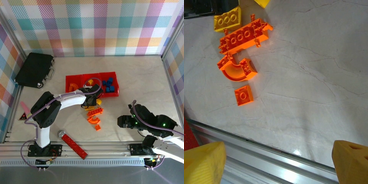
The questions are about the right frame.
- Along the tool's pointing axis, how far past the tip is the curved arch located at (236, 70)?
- 22 centimeters
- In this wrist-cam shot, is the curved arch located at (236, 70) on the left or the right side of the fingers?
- left
